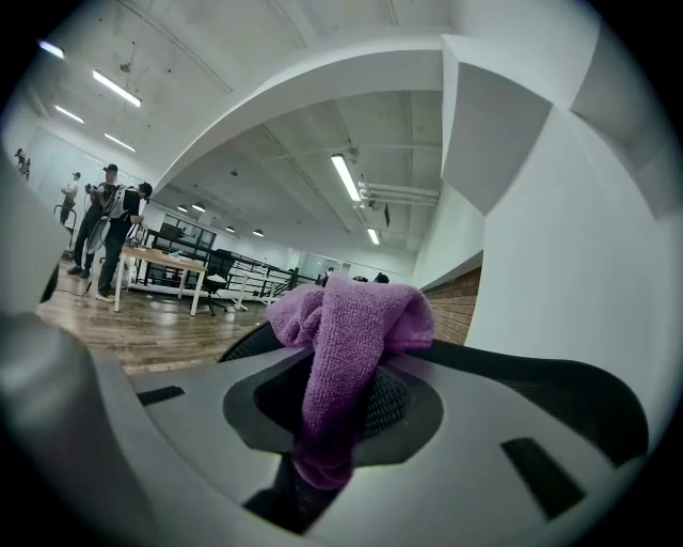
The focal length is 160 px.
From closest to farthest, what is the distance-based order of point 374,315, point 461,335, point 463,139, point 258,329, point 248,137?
point 374,315
point 258,329
point 463,139
point 461,335
point 248,137

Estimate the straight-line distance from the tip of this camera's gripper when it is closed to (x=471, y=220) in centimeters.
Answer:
101.8

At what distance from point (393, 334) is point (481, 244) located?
2.488 ft

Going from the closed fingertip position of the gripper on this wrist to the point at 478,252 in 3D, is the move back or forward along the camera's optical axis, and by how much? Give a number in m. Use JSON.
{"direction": "forward", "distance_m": 0.473}

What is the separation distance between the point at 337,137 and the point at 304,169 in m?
1.279

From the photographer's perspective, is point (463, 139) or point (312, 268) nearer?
point (463, 139)

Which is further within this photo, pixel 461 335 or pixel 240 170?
pixel 240 170

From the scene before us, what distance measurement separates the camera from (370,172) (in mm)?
2710

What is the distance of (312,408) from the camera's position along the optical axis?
0.072m

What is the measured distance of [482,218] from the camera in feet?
1.862

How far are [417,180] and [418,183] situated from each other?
0.078m

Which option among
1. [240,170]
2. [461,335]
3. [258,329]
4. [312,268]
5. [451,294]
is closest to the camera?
[258,329]

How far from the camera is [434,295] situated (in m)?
1.779

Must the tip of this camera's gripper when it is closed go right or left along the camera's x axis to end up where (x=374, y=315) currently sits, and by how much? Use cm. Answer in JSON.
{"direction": "right", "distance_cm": 2.6}

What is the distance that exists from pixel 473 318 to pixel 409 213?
3.424 meters

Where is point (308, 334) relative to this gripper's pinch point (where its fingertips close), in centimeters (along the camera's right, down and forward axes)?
(-1.0, -1.3, -1.4)

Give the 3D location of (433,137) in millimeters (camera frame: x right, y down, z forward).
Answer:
(1200, -1632, 1494)

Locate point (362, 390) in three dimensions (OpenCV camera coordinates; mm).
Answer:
(13, 67, 75)

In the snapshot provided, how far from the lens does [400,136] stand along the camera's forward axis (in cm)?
172.5

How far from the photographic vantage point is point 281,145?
8.403 feet

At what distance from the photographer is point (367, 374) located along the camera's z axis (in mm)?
75

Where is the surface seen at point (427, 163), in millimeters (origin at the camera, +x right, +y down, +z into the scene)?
(1325, -1536, 1946)

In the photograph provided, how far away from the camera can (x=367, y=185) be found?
2531mm

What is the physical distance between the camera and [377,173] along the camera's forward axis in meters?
2.675

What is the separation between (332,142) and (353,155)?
2.036 feet

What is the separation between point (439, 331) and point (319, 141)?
3.162 m

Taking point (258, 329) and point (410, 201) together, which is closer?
point (258, 329)
